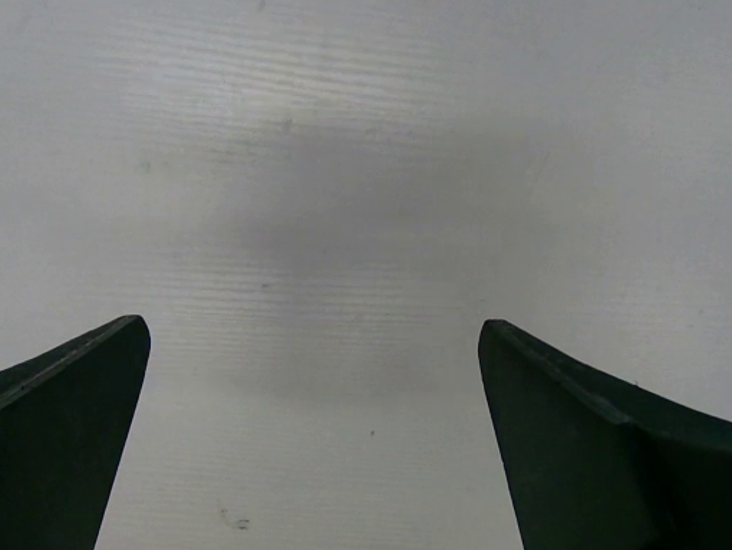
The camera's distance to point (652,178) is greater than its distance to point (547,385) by 159mm.
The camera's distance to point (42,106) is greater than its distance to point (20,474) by 144mm.
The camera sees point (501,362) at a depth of 132mm.
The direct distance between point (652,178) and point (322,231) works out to 154mm.
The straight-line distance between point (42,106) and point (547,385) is 234mm.
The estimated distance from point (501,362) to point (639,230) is 172mm.
